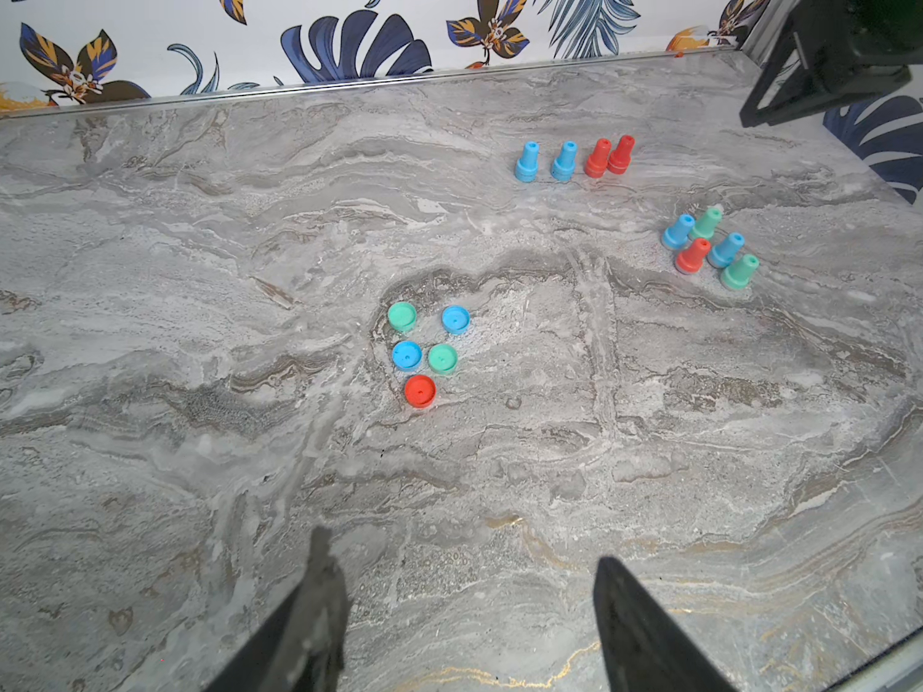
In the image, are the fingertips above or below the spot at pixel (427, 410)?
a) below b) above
a)
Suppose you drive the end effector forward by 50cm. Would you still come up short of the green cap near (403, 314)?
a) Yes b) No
b)
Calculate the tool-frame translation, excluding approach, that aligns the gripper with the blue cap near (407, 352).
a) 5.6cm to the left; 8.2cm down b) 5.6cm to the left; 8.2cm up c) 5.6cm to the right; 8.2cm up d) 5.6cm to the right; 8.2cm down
a)
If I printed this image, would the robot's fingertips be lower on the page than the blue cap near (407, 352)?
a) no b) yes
b)
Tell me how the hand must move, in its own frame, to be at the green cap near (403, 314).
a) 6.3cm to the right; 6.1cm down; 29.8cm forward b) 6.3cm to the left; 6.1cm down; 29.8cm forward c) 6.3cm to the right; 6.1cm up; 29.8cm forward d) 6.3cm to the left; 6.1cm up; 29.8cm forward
b)
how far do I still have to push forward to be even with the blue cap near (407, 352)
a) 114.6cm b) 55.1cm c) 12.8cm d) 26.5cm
d)
